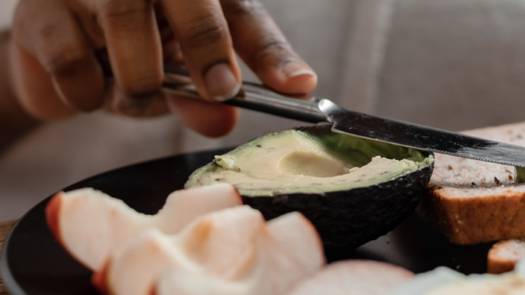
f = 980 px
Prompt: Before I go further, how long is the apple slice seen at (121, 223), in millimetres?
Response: 57mm

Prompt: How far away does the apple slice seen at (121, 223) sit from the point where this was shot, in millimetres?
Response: 294mm

